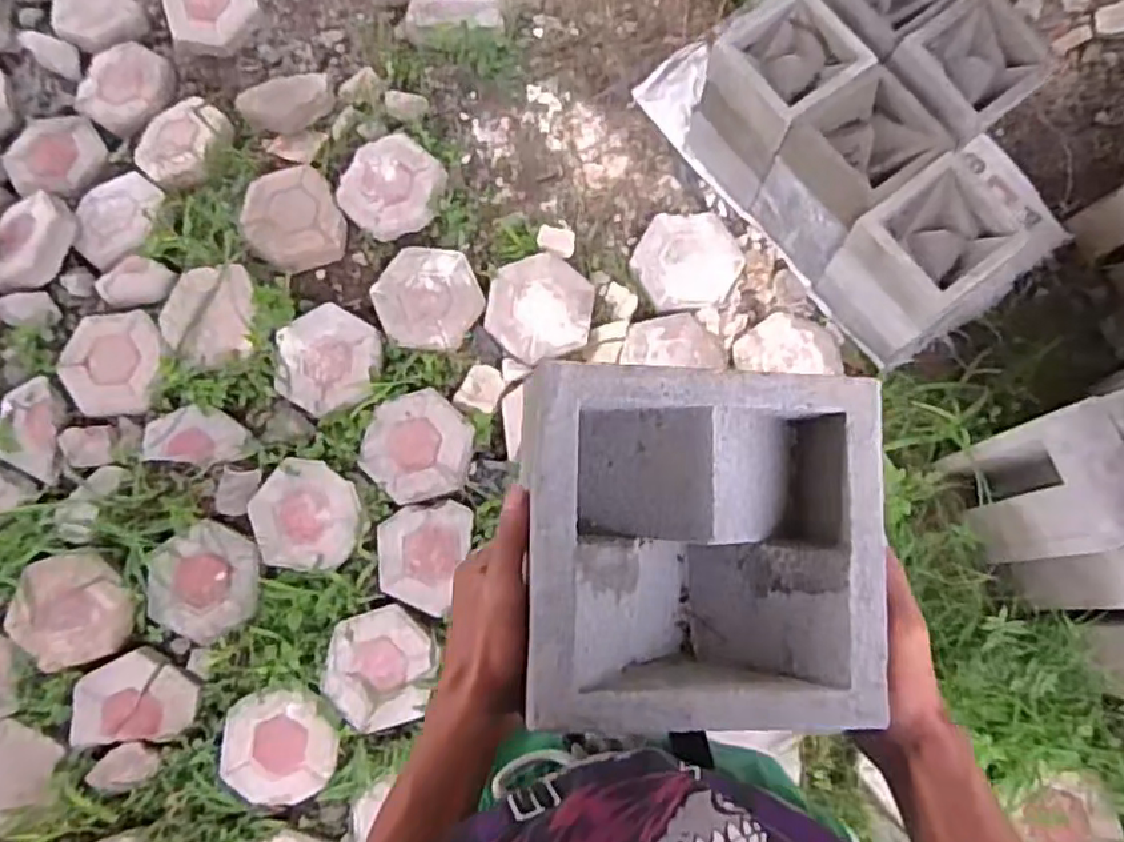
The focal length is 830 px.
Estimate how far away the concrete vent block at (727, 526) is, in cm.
47.4
